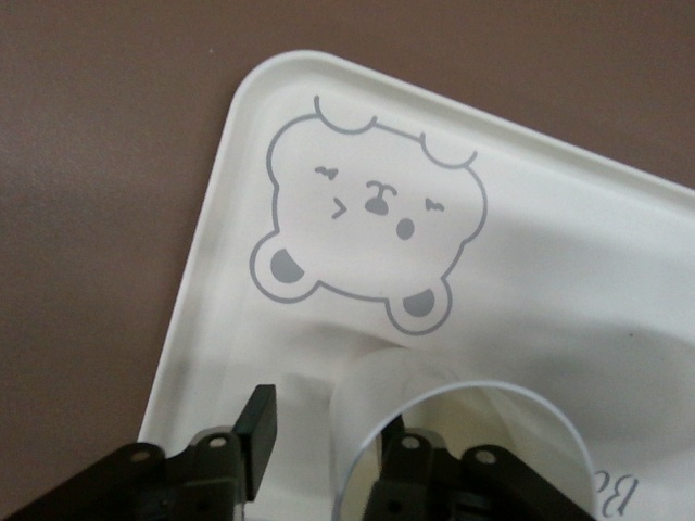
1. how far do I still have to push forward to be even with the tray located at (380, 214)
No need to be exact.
about 0.03 meters
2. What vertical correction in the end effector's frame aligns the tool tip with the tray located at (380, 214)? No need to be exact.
0.08 meters up
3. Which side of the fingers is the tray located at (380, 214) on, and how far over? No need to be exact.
0.02 meters to the right
